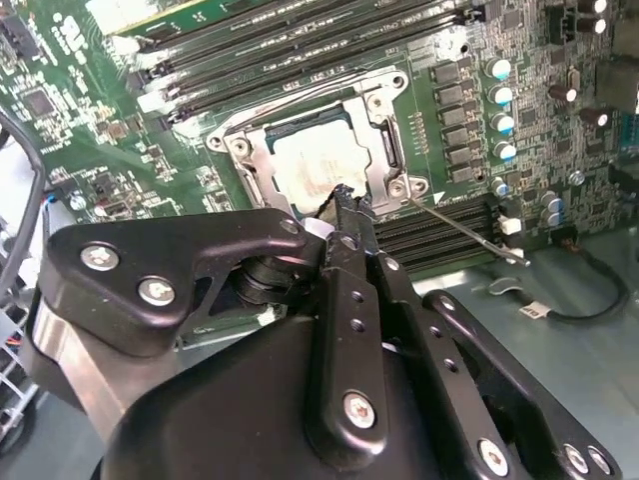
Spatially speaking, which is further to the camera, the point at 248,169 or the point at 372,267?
the point at 248,169

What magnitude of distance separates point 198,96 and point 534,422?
0.591ft

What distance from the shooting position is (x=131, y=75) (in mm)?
167

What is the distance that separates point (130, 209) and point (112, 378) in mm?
175

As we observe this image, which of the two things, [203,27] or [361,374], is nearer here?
[361,374]

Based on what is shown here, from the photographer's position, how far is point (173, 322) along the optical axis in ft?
0.220

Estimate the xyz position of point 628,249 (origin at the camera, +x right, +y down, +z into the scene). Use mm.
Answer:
(167, 6, 210)

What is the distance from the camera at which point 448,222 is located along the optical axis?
222 millimetres

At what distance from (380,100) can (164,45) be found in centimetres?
10.0

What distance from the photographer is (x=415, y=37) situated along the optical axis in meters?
0.175

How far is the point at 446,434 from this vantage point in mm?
68

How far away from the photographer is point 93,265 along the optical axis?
0.067 meters

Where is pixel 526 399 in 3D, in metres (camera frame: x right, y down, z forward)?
(0.048, 0.037, 0.091)

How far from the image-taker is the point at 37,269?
25.2 cm

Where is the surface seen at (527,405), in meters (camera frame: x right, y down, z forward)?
(0.048, 0.038, 0.090)

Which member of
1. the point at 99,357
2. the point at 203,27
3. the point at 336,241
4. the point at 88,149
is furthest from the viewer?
the point at 88,149

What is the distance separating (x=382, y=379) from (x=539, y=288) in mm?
179

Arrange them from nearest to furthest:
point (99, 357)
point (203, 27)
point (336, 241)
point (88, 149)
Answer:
point (99, 357), point (336, 241), point (203, 27), point (88, 149)

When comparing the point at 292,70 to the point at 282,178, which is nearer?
the point at 292,70

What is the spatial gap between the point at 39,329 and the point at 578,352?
0.204 metres

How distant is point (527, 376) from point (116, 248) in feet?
0.327

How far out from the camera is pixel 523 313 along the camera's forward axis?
206 mm

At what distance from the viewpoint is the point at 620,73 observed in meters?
0.170
